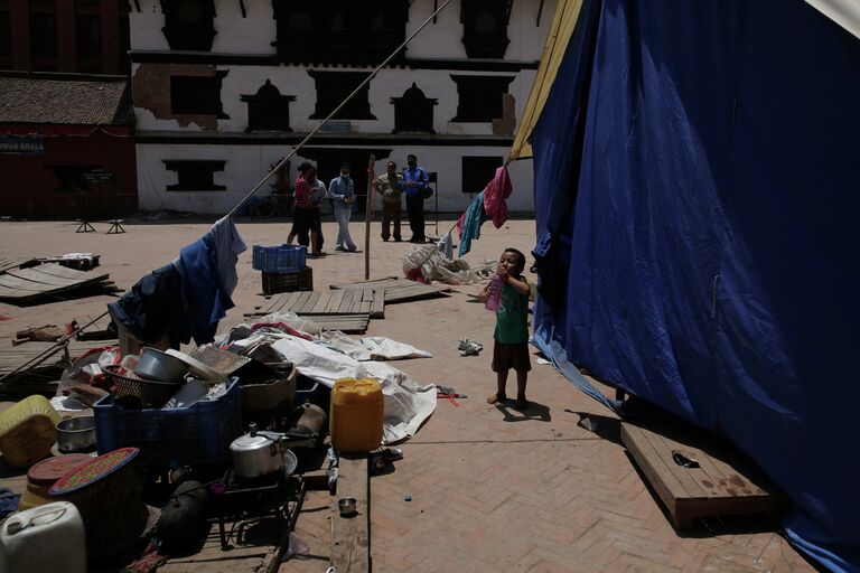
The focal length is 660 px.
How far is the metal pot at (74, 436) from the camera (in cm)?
425.8
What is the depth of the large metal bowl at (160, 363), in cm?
407.4
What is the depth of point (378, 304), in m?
8.836
